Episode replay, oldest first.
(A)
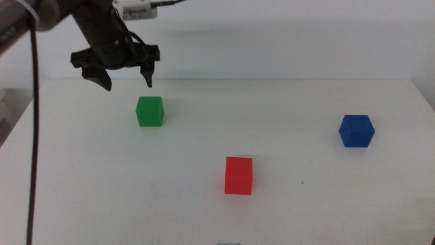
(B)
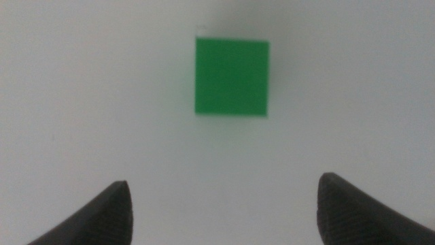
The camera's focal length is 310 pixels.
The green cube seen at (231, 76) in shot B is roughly 5 centimetres across.
